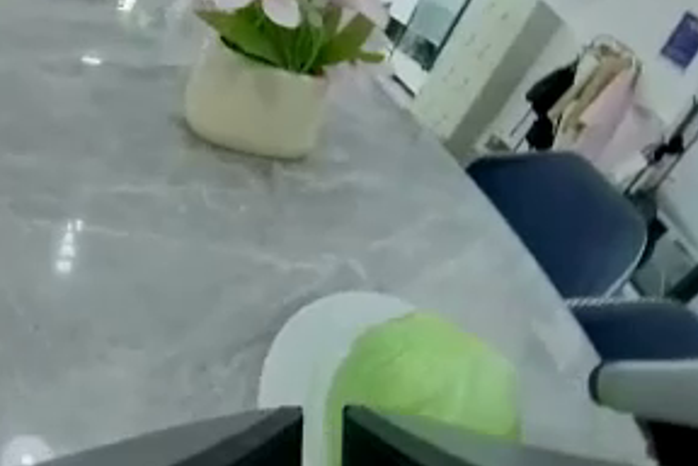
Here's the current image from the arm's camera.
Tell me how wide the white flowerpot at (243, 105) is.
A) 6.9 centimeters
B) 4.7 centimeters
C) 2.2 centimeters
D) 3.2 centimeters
A) 6.9 centimeters
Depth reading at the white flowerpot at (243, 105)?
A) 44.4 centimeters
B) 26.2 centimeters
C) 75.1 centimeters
B) 26.2 centimeters
